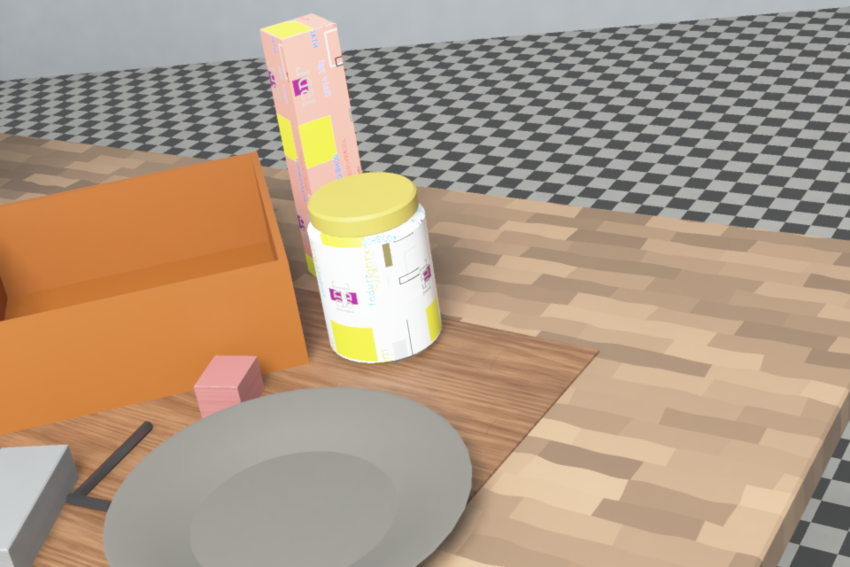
The camera depth at the box at <311, 109> is 94.1 centimetres.
The camera depth at the block at <228, 383> is 84.6 centimetres.
The camera depth at the plate at <295, 485> is 77.7 centimetres.
The camera depth at the jar at <374, 267> is 84.9 centimetres.
